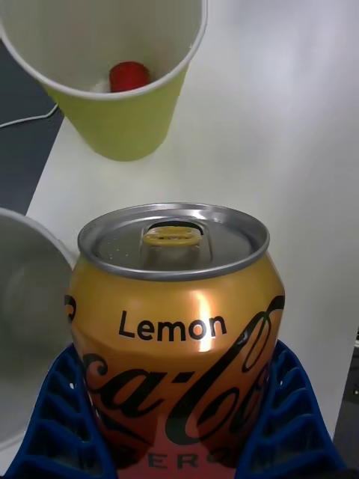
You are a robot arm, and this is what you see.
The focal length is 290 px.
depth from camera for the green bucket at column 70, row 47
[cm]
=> about 40.6 cm
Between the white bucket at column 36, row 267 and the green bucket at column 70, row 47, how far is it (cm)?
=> about 32.8 cm
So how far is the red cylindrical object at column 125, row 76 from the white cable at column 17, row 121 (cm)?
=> about 104.4 cm
